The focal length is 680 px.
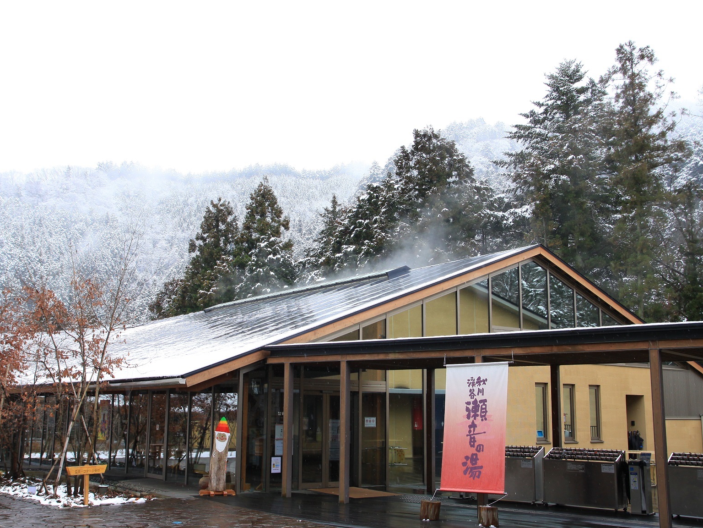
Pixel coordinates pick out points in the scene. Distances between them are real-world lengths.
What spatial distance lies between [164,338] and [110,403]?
3895mm

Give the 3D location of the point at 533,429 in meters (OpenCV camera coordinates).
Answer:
(4.60, 4.17, 17.30)

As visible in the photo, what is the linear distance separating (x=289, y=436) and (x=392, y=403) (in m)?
3.04

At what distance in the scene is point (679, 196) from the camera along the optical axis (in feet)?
110

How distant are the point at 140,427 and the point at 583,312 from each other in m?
12.0

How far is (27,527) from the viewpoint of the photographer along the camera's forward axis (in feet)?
32.2

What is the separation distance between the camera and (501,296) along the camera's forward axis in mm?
17213

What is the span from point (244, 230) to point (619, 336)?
1557 inches

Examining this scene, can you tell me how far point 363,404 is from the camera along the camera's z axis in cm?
1520

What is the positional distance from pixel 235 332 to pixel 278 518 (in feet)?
24.1

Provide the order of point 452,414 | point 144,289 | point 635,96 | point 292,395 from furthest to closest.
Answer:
1. point 635,96
2. point 144,289
3. point 292,395
4. point 452,414

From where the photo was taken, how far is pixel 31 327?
1496 cm

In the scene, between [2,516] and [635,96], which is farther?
[635,96]

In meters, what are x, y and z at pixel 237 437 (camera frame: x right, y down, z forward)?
(-2.29, 3.49, 13.72)

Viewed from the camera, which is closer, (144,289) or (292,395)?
(292,395)

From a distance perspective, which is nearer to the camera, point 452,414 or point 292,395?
point 452,414

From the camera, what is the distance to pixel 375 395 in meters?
15.3

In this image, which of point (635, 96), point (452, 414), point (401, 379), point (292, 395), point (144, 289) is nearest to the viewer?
point (452, 414)

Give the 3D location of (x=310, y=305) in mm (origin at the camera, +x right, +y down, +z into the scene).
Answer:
(-1143, 1155, 19039)

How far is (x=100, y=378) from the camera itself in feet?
48.8

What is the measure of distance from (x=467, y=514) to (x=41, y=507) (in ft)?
24.7

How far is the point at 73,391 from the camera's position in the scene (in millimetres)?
13977

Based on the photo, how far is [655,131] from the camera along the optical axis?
39.6 metres
